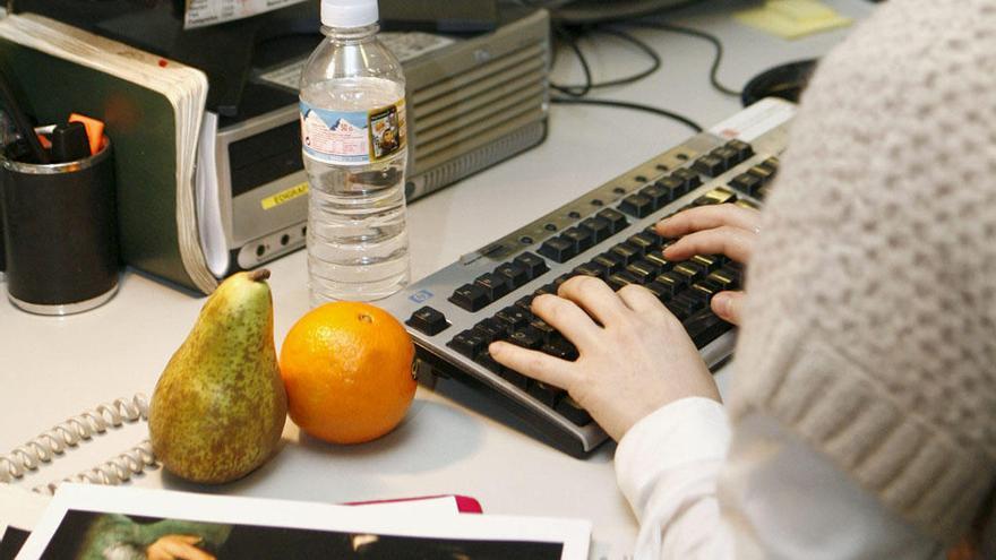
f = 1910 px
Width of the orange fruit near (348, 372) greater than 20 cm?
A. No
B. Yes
A
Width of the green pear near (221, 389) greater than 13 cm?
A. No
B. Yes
A
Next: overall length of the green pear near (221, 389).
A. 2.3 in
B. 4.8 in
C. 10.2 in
B
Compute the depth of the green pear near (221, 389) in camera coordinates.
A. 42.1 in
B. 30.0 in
A
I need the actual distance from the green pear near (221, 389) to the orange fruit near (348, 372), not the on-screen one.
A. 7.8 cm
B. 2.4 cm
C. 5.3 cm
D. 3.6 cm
A
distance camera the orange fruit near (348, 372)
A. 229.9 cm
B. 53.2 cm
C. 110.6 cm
C
